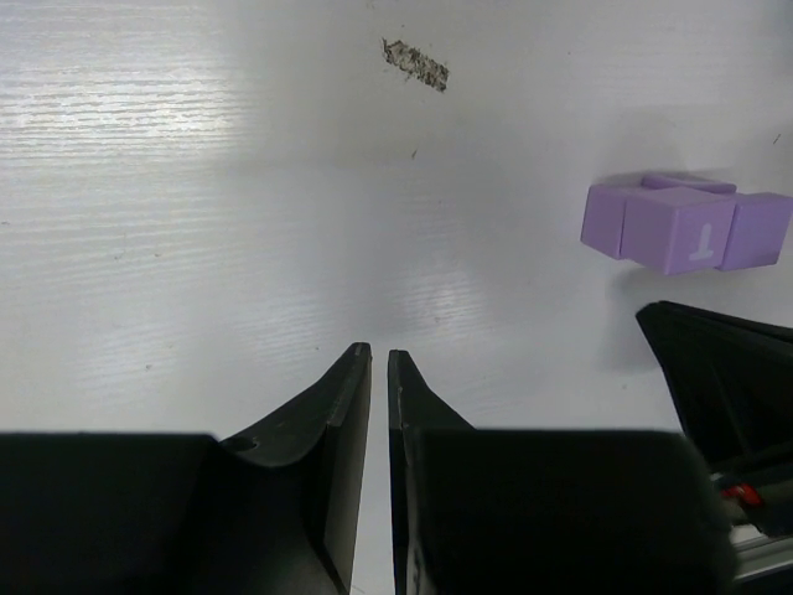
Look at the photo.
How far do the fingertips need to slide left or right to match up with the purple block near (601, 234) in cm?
right: 10.7
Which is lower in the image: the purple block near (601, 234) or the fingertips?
the fingertips
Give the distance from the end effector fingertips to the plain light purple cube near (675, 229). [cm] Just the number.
13.6
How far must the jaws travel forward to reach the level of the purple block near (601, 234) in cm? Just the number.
9.7
